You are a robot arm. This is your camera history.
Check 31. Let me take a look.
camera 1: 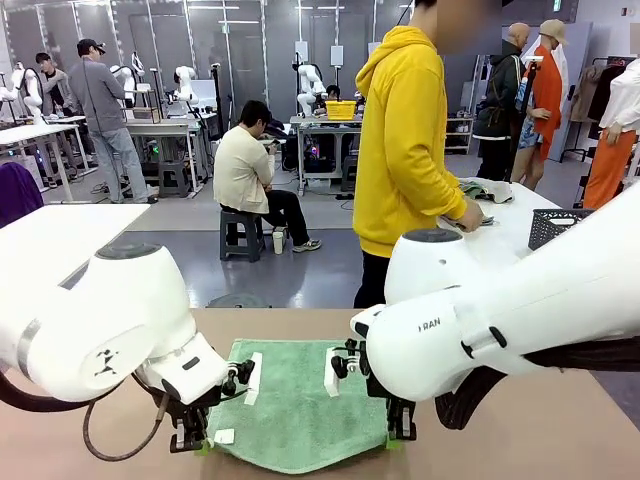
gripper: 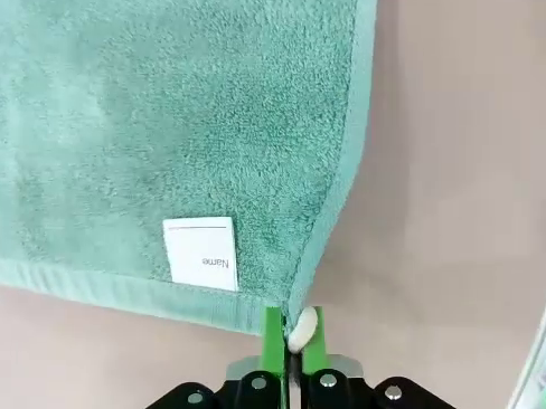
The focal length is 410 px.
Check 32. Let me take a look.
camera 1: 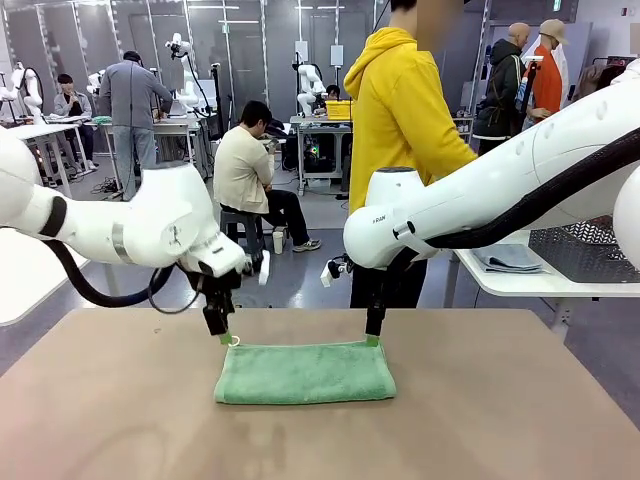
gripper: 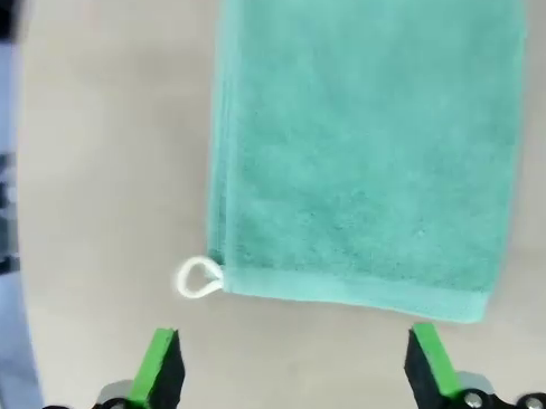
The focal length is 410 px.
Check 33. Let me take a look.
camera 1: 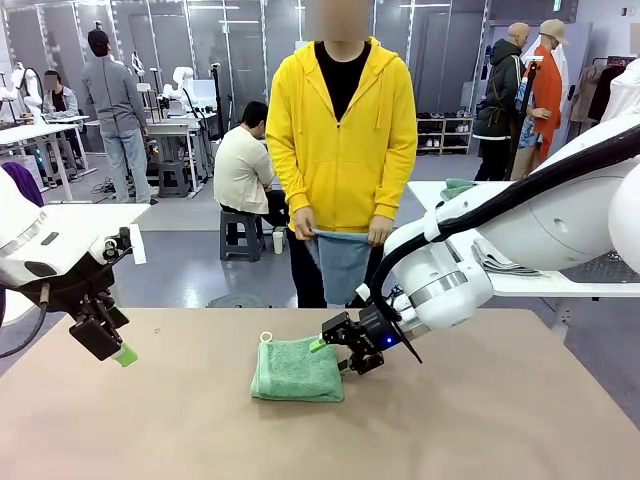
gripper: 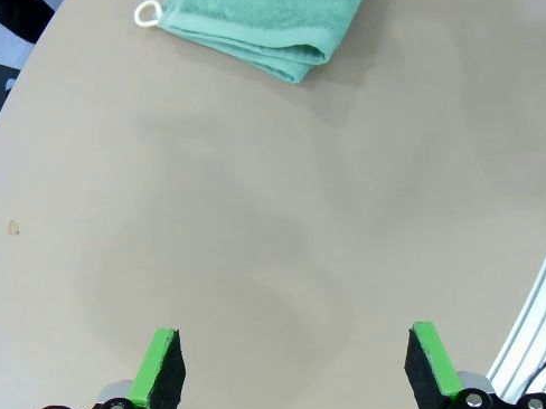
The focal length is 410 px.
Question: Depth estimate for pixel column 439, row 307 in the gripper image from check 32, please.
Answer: 235 millimeters.

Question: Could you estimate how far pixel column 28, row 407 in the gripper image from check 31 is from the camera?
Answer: 233 millimeters.

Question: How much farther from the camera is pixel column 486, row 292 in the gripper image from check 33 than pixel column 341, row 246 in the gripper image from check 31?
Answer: 140 millimeters.

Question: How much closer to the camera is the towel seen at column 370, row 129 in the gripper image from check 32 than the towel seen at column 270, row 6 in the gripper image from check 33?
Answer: 144 millimeters.

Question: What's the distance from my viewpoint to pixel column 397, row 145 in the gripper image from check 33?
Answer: 341 millimeters.

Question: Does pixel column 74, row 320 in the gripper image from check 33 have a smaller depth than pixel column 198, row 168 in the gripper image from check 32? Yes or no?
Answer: No.

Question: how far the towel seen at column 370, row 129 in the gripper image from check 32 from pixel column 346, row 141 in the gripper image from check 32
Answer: 16 millimeters.

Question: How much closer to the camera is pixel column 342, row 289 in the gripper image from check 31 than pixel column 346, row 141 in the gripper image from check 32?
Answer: 41 millimeters.

